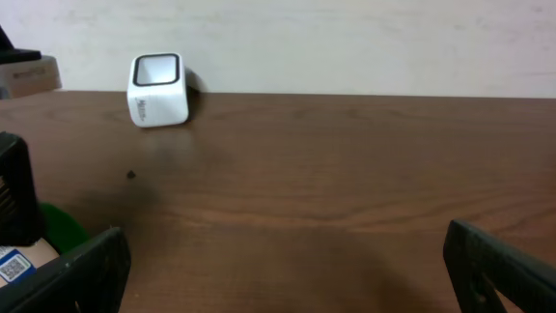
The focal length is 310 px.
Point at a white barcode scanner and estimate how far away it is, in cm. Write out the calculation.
Position in the image: (155, 89)
Edge pixels: (127, 93), (184, 86)
Apparent span = sqrt((184 - 127)^2 + (93 - 86)^2) = 57 px
Physical span: about 8.3 cm
Depth = focal length * physical span / apparent span = 310 * 8.3 / 57 = 45.1 cm
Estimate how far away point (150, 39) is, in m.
0.56
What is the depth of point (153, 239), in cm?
30.7
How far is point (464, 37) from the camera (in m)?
0.52
